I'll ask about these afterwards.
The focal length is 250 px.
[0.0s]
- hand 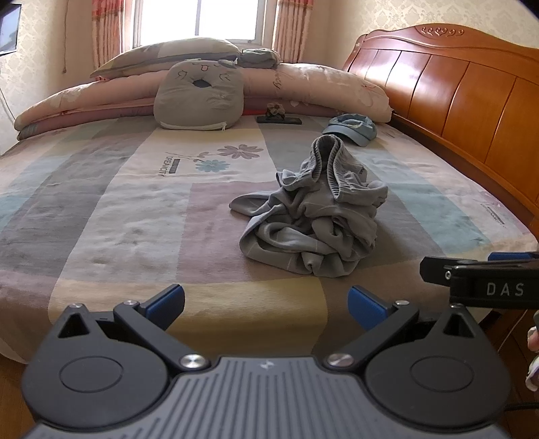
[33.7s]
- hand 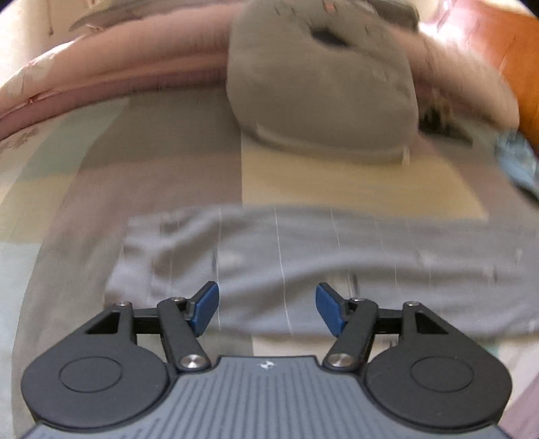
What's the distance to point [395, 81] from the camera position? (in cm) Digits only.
29.8

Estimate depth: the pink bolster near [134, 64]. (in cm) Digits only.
40.0

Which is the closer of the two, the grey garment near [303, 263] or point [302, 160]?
grey garment near [303, 263]

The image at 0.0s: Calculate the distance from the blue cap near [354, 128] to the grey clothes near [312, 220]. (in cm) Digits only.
60.1

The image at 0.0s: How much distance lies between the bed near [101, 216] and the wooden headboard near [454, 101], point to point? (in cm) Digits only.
121.5

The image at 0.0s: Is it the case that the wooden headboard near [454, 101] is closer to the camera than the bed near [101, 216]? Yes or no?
no

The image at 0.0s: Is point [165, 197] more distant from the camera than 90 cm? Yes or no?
no

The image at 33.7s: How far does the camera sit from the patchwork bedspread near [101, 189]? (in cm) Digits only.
25.7

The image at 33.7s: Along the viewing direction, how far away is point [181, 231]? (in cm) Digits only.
22.4

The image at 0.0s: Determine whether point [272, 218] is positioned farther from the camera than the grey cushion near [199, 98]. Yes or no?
no

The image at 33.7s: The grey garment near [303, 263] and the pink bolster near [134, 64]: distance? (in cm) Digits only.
53.2

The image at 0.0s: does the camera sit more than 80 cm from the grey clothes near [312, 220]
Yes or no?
no

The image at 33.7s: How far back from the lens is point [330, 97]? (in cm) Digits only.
28.6

